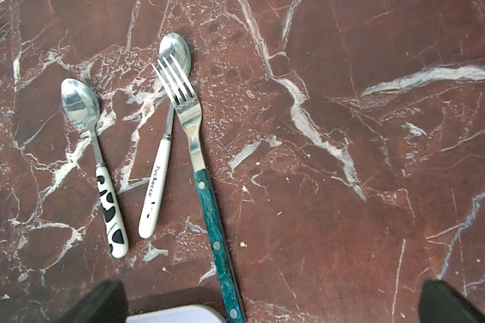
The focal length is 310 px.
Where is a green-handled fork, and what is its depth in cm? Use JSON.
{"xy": [203, 190], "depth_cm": 26.0}
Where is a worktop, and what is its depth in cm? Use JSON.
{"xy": [411, 85], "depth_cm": 23.6}
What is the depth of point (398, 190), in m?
0.222
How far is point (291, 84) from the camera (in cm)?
26.8
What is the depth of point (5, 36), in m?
0.420
